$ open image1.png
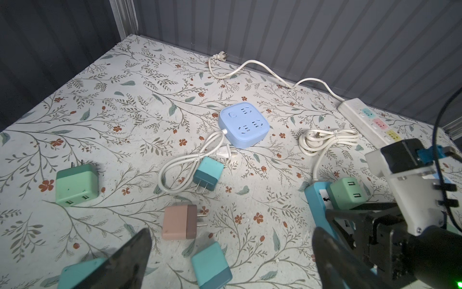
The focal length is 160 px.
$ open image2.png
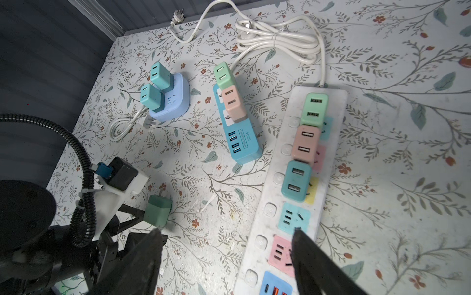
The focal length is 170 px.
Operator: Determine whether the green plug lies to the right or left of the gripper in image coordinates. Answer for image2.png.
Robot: left
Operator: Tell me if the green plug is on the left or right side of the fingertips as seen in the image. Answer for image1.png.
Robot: left
